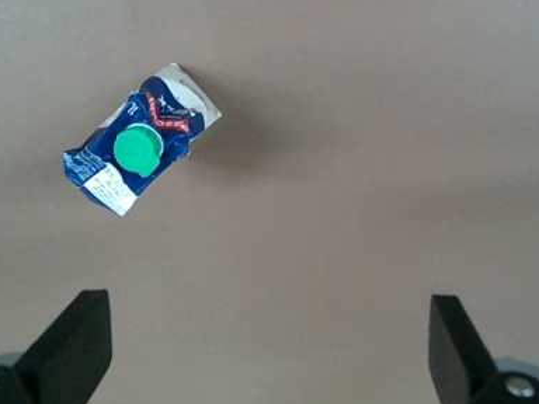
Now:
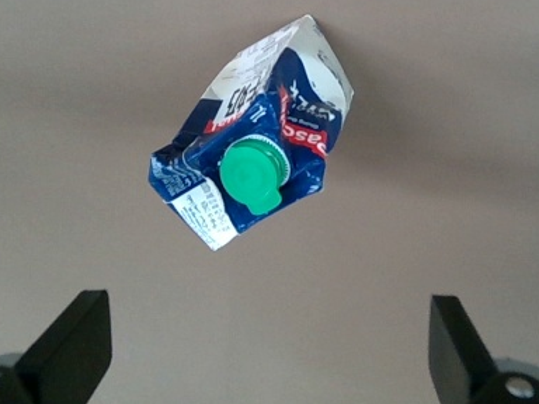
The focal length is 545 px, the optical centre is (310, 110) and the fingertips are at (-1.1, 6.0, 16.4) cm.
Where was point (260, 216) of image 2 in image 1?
[149, 178]
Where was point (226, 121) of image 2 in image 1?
[112, 120]
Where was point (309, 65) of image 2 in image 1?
[172, 86]
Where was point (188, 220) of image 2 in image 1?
[98, 195]
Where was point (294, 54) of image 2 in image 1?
[158, 79]
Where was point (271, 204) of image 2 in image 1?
[153, 166]
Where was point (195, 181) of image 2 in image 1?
[99, 168]
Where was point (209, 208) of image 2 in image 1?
[112, 184]
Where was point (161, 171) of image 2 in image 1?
[72, 161]
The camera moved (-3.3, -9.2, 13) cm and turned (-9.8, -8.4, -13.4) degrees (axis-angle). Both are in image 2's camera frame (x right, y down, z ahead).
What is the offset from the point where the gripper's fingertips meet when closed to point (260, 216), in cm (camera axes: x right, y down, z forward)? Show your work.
Same point in image 1: (149, 178)
Lens distortion: small
Without the rotation = (149, 178) rotated by (9.8, 8.4, 13.4) degrees = (232, 56)
Disparity in y = 56 - 216 = -160 px
Pixels from centre = 56 - 110 = -54 px
Depth = (focal length * move down - pixels from centre * move ahead) / disparity = (545 * (-9.2) - (-54) * 13) / (-160) = (-5014 - (-702)) / (-160) = -4312 / (-160) = 26.9 cm
Right of the camera = (x - centre x) * depth / focal length = (260 - 310) * 26.9 / 545 = -2.5 cm
Down from the camera = (y - centre y) * depth / focal length = (216 - 110) * 26.9 / 545 = 5.2 cm
Offset = (right, down, depth) - fingertips = (-2.5, 5.2, 26.9) - (-1.1, 6.0, 16.4) = (-1.4, -0.8, 10.5) cm
Would closing now pinch that exact spot? no
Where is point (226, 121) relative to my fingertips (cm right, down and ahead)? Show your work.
Same point in image 1: (112, 120)
Lens distortion: small
Without the rotation = (112, 120) rotated by (9.8, 8.4, 13.4) degrees = (209, -8)
Disparity in y = -8 - 121 = -129 px
Pixels from centre = -8 - 110 = -118 px
Depth = (focal length * move down - pixels from centre * move ahead) / disparity = (545 * (-9.2) - (-118) * 13) / (-129) = (-5014 - (-1534)) / (-129) = -3480 / (-129) = 27.0 cm
Right of the camera = (x - centre x) * depth / focal length = (226 - 310) * 27.0 / 545 = -4.2 cm
Down from the camera = (y - centre y) * depth / focal length = (121 - 110) * 27.0 / 545 = 0.5 cm
Offset = (right, down, depth) - fingertips = (-4.2, 0.5, 27.0) - (-1.1, 6.0, 16.4) = (-3.1, -5.5, 10.6) cm
Would closing now pinch that exact spot? no
